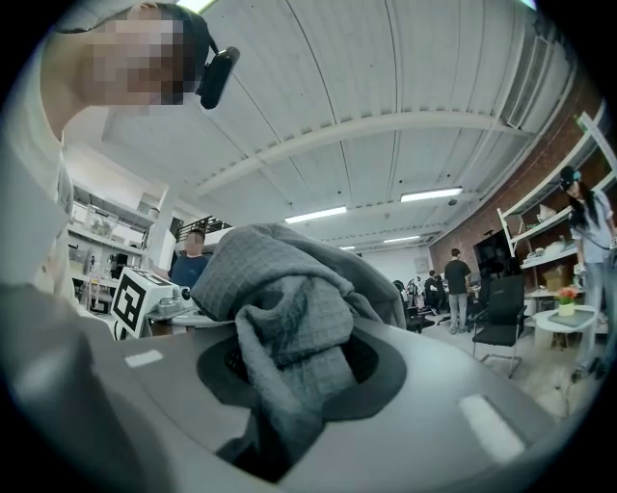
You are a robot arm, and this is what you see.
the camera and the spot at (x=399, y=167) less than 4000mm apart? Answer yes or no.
yes
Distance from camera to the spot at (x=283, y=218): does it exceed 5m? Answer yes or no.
no
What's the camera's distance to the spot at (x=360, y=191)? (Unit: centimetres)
265.2cm
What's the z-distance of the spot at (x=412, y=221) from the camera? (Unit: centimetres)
393.8cm
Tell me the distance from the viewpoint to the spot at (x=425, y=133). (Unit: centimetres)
132.7cm
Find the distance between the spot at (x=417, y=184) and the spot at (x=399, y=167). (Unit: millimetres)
738mm
